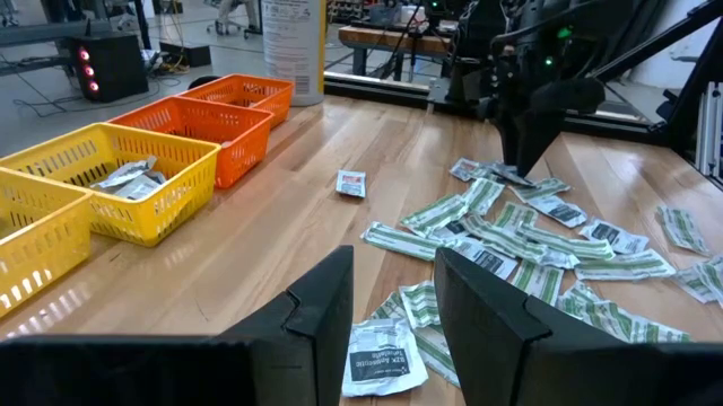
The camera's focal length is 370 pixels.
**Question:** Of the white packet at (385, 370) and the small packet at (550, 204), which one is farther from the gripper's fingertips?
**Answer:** the small packet

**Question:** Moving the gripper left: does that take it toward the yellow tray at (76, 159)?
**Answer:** yes

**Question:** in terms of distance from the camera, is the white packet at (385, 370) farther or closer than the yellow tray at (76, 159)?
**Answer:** closer

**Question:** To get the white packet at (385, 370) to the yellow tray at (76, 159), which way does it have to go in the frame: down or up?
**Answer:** up

